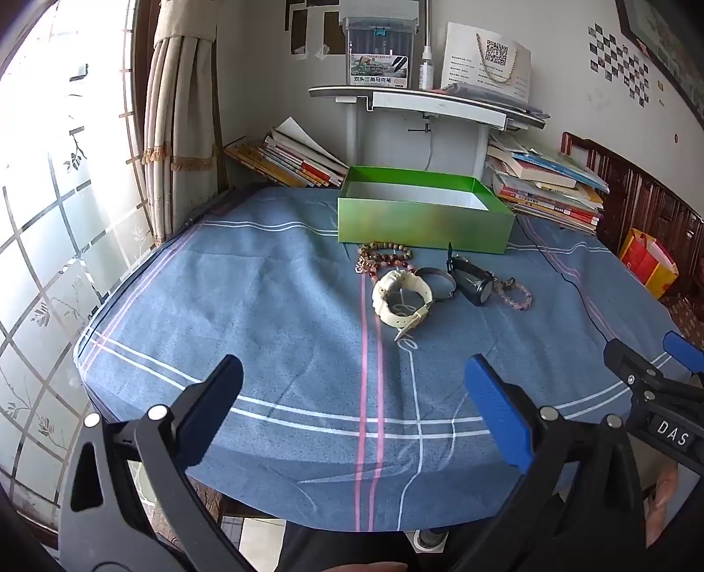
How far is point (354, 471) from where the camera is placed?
16.3 centimetres

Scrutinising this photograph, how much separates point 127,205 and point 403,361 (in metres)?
0.580

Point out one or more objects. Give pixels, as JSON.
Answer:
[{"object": "curtained window", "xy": [185, 110]}]

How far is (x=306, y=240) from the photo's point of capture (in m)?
0.404

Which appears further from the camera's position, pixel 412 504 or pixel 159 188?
pixel 159 188

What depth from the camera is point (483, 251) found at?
1.315 ft

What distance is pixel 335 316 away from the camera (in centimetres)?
28.7

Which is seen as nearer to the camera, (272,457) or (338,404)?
(272,457)

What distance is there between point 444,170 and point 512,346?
0.618 m

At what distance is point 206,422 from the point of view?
7.0 cm

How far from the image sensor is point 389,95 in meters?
0.377

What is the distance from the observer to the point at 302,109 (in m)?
0.635

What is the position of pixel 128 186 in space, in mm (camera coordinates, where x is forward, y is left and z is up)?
(383, 449, 187)

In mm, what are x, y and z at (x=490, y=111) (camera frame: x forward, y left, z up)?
(367, -247, 298)

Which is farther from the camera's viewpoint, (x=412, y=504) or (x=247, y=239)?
(x=247, y=239)

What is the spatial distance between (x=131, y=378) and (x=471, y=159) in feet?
2.884

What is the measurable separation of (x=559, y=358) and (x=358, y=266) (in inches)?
11.11

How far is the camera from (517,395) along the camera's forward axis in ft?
0.240
